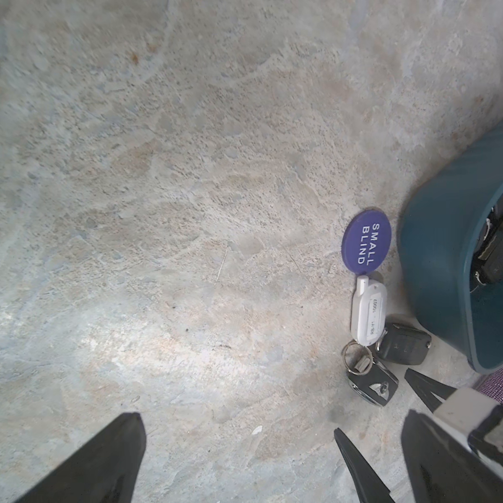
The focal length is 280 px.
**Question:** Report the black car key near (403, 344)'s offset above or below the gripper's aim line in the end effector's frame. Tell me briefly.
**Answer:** You'd move 8.9 centimeters down.

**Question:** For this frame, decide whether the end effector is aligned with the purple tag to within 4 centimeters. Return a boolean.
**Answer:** false

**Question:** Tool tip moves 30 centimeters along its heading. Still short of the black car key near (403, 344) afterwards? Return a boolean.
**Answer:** false

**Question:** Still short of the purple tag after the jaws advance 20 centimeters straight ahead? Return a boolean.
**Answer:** false

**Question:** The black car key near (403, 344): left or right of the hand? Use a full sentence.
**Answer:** The black car key near (403, 344) lies to the gripper's right.

